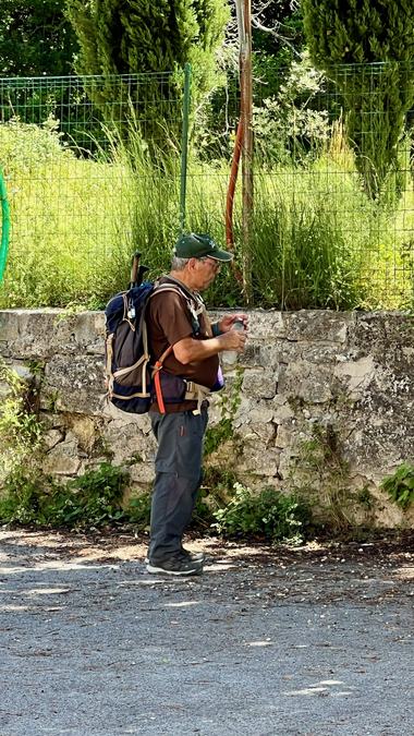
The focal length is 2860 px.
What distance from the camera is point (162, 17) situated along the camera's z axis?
28781 mm

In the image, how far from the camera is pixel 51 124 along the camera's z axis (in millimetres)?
20516

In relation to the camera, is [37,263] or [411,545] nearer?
[411,545]

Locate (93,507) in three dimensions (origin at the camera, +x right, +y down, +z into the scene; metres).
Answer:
(-0.74, 0.91, 18.67)

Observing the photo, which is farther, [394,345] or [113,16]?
[113,16]

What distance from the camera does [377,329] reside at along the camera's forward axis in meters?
17.4

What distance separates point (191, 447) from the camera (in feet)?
50.9

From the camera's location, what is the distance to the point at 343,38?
27.4 m

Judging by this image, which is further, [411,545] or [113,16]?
[113,16]

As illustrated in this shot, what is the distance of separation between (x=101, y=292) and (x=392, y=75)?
2.52 m

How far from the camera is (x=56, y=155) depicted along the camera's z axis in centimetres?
2053

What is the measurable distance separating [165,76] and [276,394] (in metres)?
4.64

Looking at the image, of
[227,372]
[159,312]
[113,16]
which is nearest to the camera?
[159,312]

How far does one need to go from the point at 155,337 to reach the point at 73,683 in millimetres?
4285

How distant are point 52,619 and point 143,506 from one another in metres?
4.69

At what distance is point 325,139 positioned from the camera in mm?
19047

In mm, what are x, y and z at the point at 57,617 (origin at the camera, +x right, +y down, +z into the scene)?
(-727, 1211, 13859)

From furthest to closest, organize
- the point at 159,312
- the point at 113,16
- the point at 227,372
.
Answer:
the point at 113,16 → the point at 227,372 → the point at 159,312

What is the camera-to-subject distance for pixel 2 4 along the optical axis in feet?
182

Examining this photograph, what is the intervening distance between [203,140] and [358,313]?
3.23m

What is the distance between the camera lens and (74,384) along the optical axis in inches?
750

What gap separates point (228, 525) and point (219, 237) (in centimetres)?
241

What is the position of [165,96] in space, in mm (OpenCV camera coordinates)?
(-313, -2024, 21312)
